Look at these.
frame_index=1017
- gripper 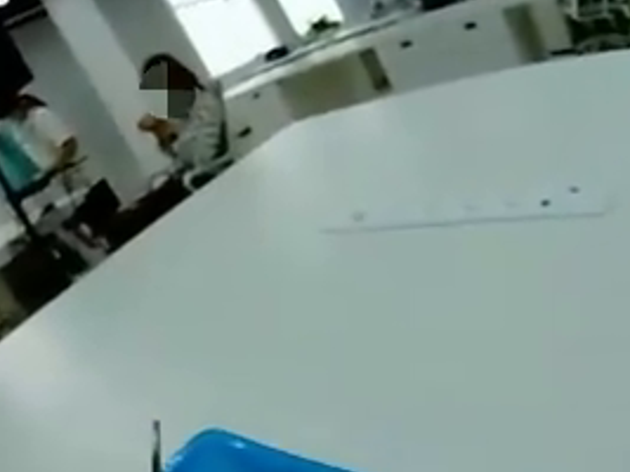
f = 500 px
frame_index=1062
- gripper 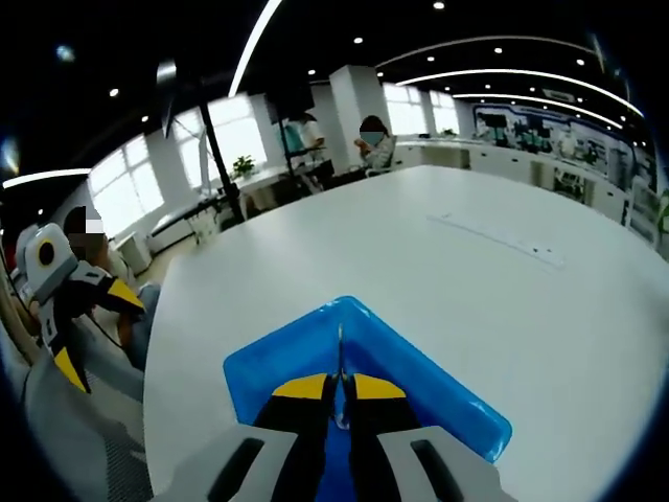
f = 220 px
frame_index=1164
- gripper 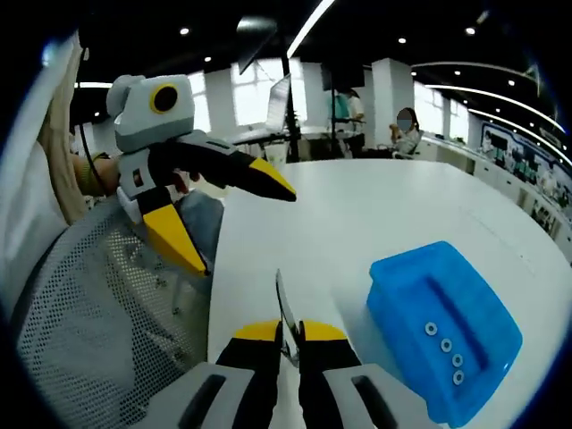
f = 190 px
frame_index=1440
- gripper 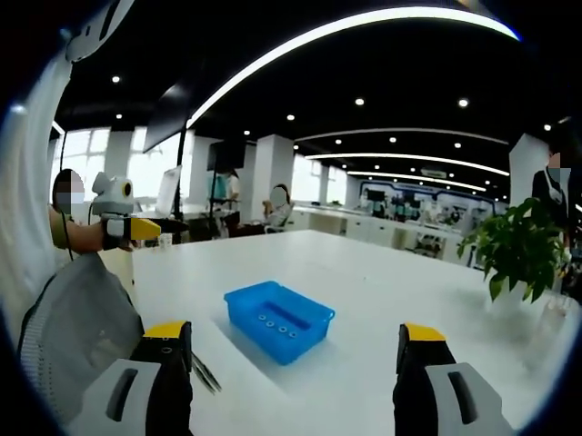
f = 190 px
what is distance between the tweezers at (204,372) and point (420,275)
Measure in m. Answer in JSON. {"answer_m": 0.75}
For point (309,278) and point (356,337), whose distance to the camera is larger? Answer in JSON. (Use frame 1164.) {"answer": "point (309,278)"}
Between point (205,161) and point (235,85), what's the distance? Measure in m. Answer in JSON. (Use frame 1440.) {"answer_m": 2.55}
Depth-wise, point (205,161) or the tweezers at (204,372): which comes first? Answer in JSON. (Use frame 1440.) {"answer": "tweezers at (204,372)"}
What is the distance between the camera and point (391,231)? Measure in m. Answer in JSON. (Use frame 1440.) {"answer_m": 2.44}
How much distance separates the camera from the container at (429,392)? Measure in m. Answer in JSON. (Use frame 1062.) {"answer_m": 0.12}
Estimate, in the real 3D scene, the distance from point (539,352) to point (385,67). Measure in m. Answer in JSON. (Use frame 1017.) {"answer_m": 2.57}
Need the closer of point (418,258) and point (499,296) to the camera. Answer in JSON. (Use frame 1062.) {"answer": "point (499,296)"}
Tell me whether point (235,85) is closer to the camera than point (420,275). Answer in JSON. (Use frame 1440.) {"answer": false}
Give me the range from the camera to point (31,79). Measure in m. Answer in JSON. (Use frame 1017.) {"answer_m": 1.56}
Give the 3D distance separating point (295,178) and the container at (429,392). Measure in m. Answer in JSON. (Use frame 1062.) {"answer_m": 1.89}
